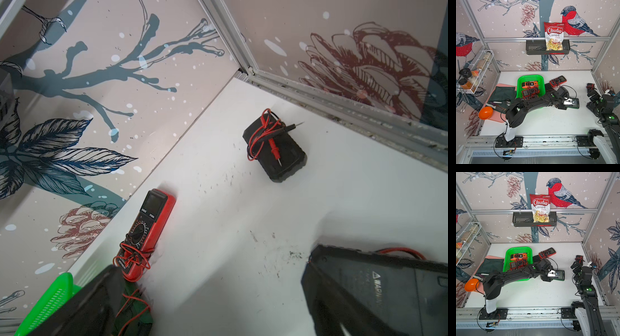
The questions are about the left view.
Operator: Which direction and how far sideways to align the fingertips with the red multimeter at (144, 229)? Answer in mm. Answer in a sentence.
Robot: The TCP must translate sideways to align with the red multimeter at (144, 229), by 156 mm to the left.
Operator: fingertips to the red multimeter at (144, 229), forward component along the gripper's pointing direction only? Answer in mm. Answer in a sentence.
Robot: To be level with the red multimeter at (144, 229), the gripper must still advance 267 mm.
